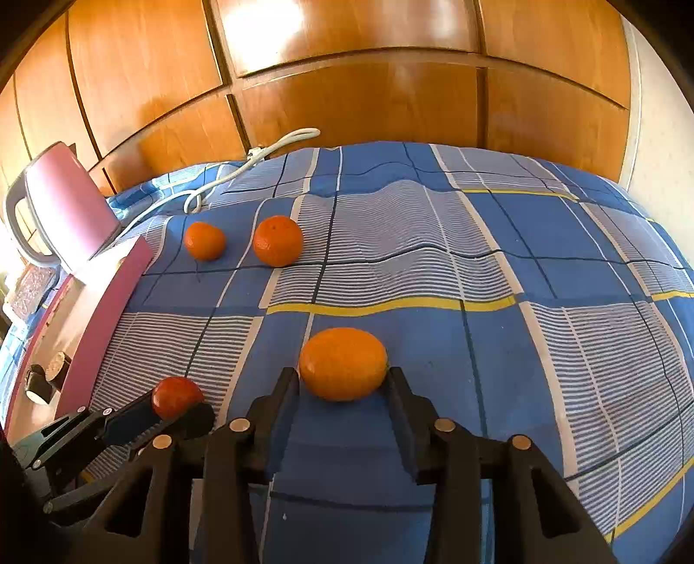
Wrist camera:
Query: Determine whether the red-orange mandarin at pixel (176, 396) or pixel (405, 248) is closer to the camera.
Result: red-orange mandarin at pixel (176, 396)
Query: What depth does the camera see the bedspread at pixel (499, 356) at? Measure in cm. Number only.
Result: 12.1
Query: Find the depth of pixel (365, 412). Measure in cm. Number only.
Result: 11.6
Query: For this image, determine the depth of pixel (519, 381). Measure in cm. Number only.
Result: 10.9
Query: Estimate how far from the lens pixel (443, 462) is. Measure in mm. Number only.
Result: 62
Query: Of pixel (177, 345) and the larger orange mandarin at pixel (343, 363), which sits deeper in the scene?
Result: pixel (177, 345)
